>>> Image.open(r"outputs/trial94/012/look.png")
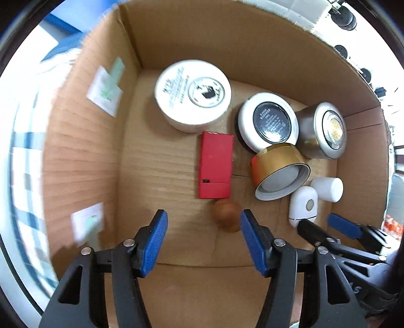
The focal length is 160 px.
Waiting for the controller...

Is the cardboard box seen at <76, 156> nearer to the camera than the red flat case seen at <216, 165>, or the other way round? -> In this photo, of the red flat case seen at <216, 165> and the cardboard box seen at <76, 156>, the one closer to the camera is the cardboard box.
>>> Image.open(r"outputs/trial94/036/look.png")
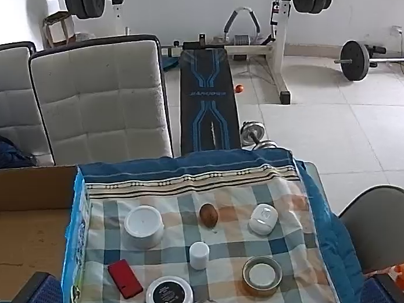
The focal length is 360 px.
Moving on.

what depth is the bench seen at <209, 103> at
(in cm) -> The camera is separated from the bench seen at <209, 103> by 183.9 centimeters.
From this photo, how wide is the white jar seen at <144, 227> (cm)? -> To grasp the white jar seen at <144, 227>, the gripper must open about 6.5 centimeters.
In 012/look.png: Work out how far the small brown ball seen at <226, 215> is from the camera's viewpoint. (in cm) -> The camera sees the small brown ball seen at <226, 215> at a depth of 14.6 centimeters.
